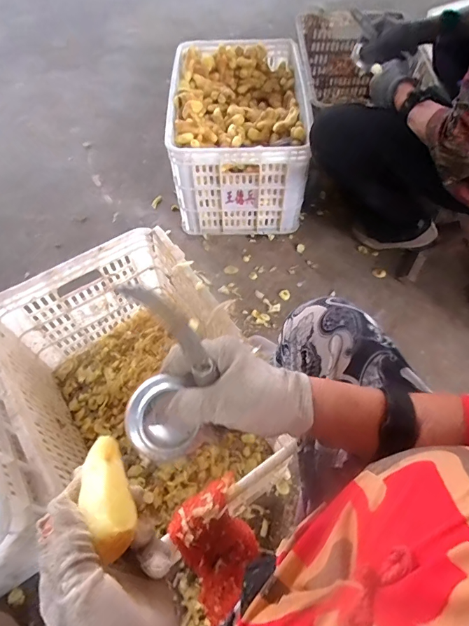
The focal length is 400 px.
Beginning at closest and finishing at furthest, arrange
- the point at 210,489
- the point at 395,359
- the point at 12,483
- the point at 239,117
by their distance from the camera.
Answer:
the point at 395,359, the point at 210,489, the point at 12,483, the point at 239,117

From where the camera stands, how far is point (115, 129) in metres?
1.39

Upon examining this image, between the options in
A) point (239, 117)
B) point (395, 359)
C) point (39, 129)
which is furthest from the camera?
point (39, 129)

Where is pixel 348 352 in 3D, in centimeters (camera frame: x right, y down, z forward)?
(12.7, 4.4, 44.3)

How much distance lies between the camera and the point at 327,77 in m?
1.26

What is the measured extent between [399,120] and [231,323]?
0.52 meters

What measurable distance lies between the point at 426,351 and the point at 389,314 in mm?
124

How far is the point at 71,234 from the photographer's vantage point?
1165mm

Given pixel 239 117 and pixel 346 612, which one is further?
pixel 239 117

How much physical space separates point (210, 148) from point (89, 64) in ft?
3.43

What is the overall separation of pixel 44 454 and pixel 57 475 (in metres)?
0.04

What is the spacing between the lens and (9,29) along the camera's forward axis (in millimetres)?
1578

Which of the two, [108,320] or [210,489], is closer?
[210,489]

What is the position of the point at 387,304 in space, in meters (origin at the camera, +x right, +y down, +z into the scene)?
(0.394, -0.023, 1.025)

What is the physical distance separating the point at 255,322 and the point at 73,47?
139.6 cm

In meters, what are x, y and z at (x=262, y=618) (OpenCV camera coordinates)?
(0.016, 0.171, 0.223)

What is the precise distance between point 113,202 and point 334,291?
28.31 inches

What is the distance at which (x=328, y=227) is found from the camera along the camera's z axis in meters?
1.13

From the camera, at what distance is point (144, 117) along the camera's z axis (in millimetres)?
1378

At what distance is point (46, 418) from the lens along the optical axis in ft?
2.40

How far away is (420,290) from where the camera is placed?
101.8 centimetres

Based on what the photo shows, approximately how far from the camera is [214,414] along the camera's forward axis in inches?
11.68
